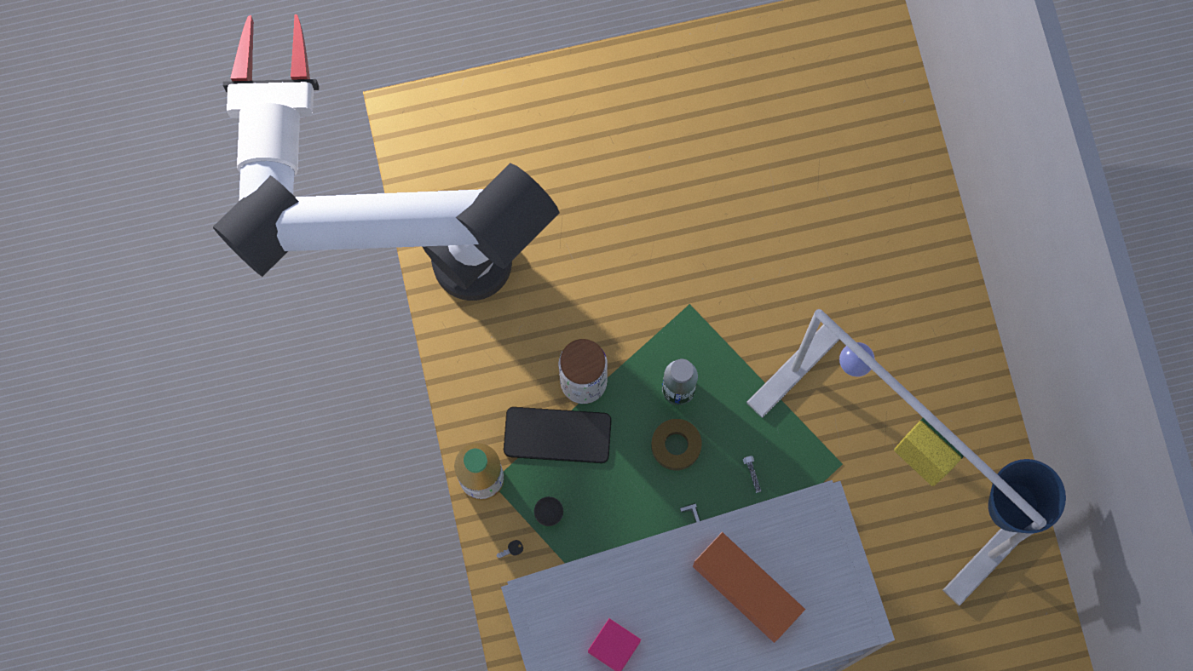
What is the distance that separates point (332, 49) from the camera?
3928 millimetres

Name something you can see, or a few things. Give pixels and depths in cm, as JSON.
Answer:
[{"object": "ball", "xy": [855, 362], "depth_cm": 252.4}, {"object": "key", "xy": [512, 549], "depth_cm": 278.5}]

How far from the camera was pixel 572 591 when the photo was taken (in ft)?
7.199

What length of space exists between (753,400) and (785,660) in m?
0.690

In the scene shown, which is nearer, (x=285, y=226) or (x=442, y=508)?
(x=285, y=226)

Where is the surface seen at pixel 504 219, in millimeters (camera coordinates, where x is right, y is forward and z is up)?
(-105, 2370, 133)

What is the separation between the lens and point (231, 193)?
12.680 feet

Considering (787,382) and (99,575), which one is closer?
(787,382)

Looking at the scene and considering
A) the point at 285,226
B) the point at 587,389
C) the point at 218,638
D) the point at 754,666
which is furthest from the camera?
the point at 218,638

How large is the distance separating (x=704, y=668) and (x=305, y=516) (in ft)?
5.510

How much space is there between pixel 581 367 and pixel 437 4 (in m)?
1.445

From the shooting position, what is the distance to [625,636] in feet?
7.033

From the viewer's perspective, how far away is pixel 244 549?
3716 millimetres

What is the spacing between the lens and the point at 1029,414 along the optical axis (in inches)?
109.56

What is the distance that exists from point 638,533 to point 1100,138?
1548mm

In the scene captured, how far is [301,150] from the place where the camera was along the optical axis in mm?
3884

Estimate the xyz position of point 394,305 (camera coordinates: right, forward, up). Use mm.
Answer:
(-372, 3816, 56)

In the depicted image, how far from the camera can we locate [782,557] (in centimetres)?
220.2
